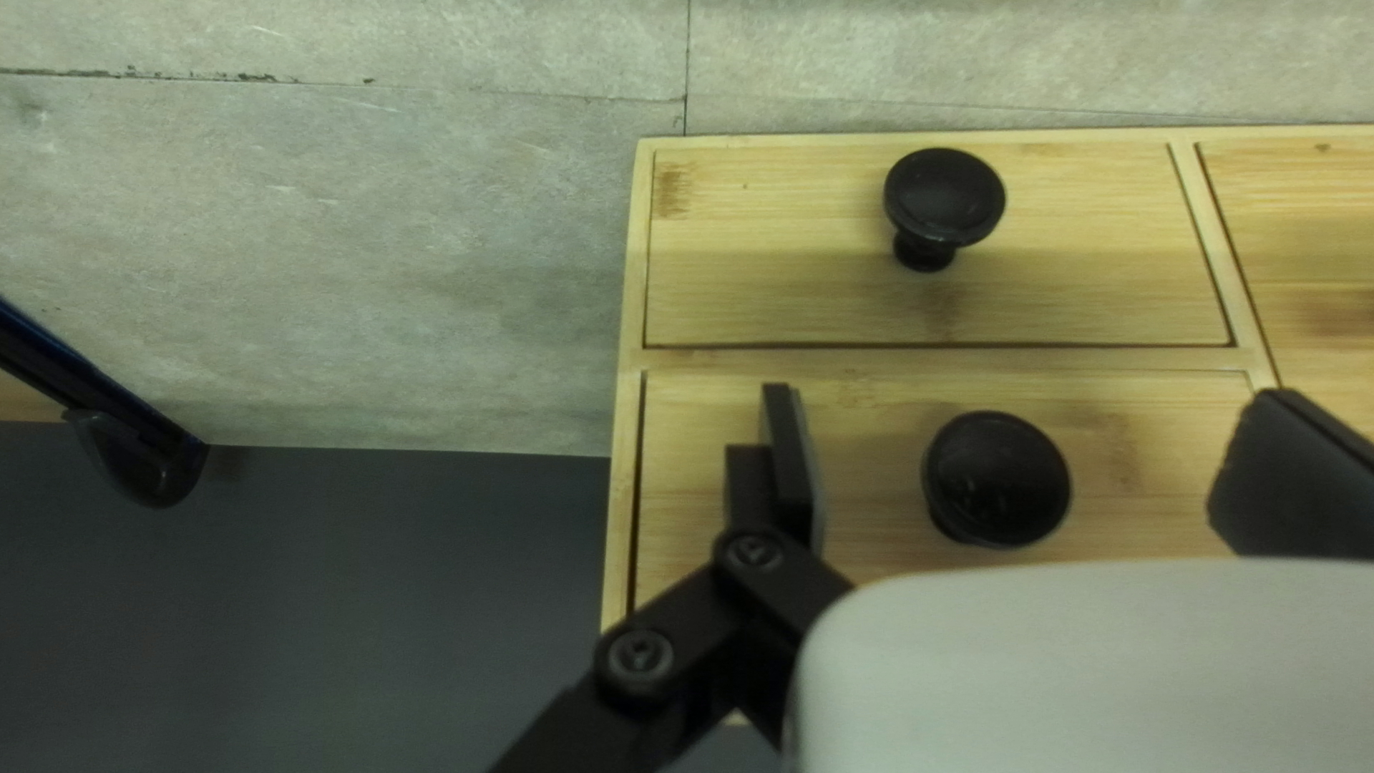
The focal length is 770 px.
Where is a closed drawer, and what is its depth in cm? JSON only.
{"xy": [859, 415], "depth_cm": 19.7}
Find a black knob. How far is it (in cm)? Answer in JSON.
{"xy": [999, 479], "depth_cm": 16.6}
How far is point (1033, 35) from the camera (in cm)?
21.1
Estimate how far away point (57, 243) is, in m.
0.31
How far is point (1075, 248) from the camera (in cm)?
21.6
